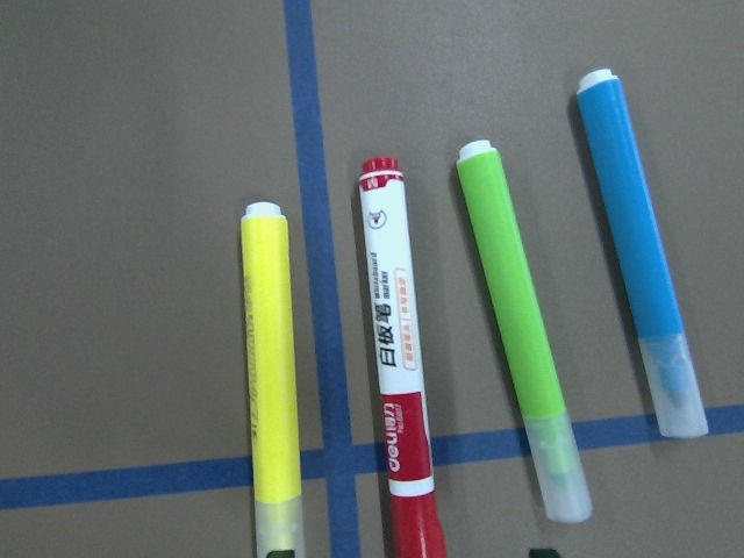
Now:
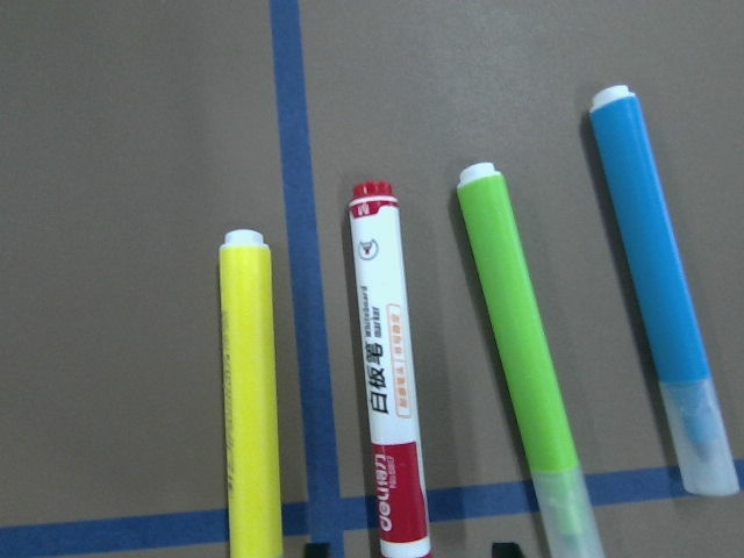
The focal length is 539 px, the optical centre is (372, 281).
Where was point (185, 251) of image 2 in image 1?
[207, 223]
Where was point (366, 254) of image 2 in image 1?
[375, 223]
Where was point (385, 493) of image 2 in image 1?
[393, 437]
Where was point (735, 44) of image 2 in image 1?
[709, 32]
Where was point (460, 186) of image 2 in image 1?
[460, 162]
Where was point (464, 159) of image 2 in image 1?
[463, 138]
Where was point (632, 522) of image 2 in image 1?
[614, 464]
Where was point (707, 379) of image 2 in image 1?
[680, 334]
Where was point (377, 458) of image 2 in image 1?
[386, 407]
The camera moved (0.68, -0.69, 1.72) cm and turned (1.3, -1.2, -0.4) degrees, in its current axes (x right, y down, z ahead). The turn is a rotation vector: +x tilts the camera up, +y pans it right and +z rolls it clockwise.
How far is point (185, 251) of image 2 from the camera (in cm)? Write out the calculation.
In image 1: (207, 223)
Lens distortion: small
With the camera's turn undone = (207, 223) rotated by (-1.3, 1.2, 0.4) degrees = (220, 235)
Parallax in x = 220 - 185 = 35 px
Pixels from centre = 220 - 372 = -152 px
Depth = (focal length × move right - pixels from centre × move ahead) / parallax = (539 × 0.68 - (-152) × 1.72) / 35 = (366.52 - (-261.44)) / 35 = 627.96 / 35 = 17.9 cm
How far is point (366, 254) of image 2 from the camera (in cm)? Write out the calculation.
In image 1: (375, 223)
Lens distortion: small
With the camera's turn undone = (375, 223) rotated by (-1.3, 1.2, 0.4) degrees = (387, 235)
Parallax in x = 387 - 366 = 21 px
Pixels from centre = 387 - 372 = 15 px
Depth = (focal length × move right - pixels from centre × move ahead) / parallax = (539 × 0.68 - 15 × 1.72) / 21 = (366.52 - 25.8) / 21 = 340.72 / 21 = 16.2 cm
